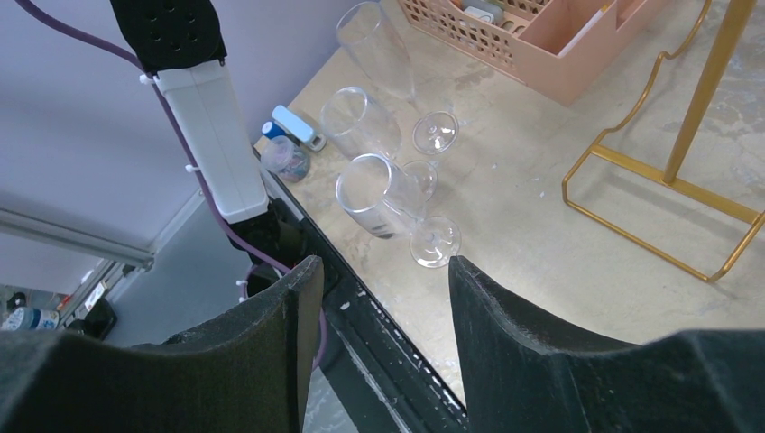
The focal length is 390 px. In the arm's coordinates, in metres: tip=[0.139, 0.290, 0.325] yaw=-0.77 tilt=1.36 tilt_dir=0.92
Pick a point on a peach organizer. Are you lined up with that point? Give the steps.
Peach organizer: pixel (546, 23)
Going straight down, the gripper lands at: (529, 350)
Gap right in the picture: about 0.082 m
Gap up in the picture: about 0.346 m
Picture right, in the arm's axes = (cos(yaw), sin(yaw)) = (cos(-0.77), sin(-0.77)) = (0.718, -0.696)
Picture up, in the arm's axes = (-sin(yaw), cos(yaw)) = (0.696, 0.718)
Move = gap right * picture right + gap up * picture up = 0.082 * (0.718, -0.696) + 0.346 * (0.696, 0.718) = (0.300, 0.191) m
Goal = tip + move = (0.139, 0.290) + (0.300, 0.191) = (0.439, 0.481) m
Distance to move = sqrt(0.300^2 + 0.191^2) = 0.356 m
Lined up (within 0.02 m)? 0.356 >= 0.02, so no
